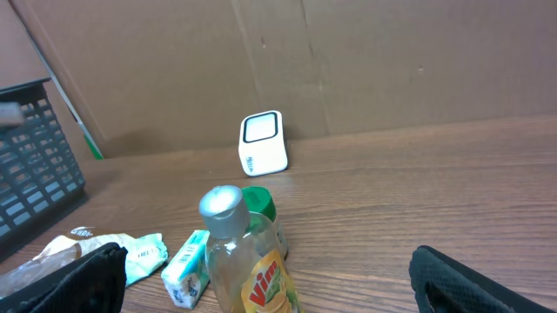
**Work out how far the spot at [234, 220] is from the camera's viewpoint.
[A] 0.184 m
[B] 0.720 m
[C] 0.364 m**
[A] 0.184 m

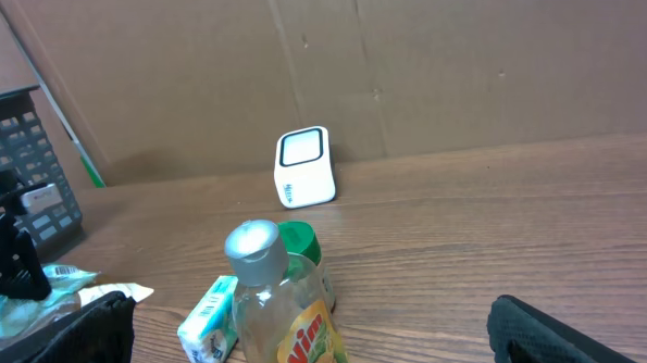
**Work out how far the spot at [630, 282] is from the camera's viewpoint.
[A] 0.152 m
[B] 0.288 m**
[B] 0.288 m

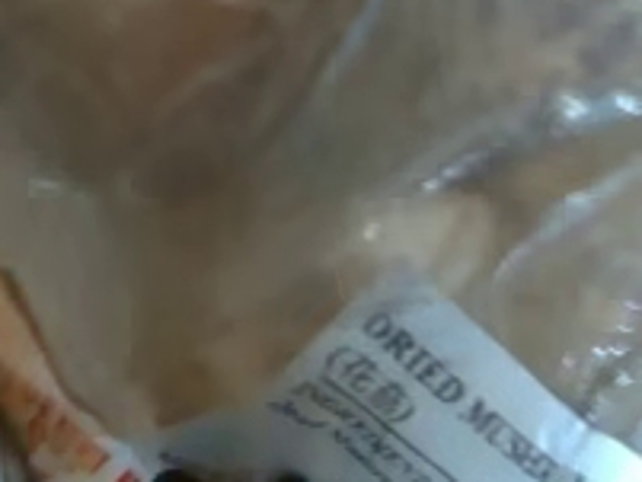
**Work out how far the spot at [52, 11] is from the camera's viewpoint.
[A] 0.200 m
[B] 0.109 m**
[B] 0.109 m

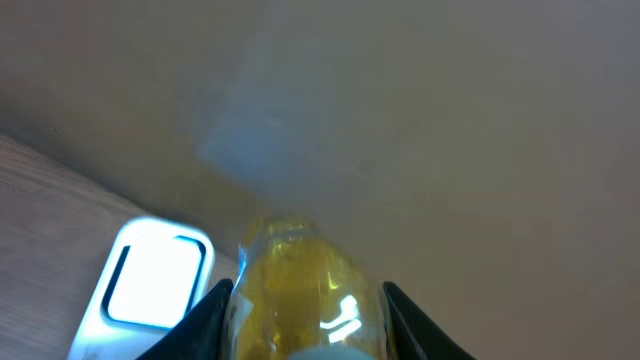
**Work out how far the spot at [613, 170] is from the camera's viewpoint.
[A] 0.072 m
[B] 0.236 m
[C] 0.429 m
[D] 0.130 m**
[B] 0.236 m

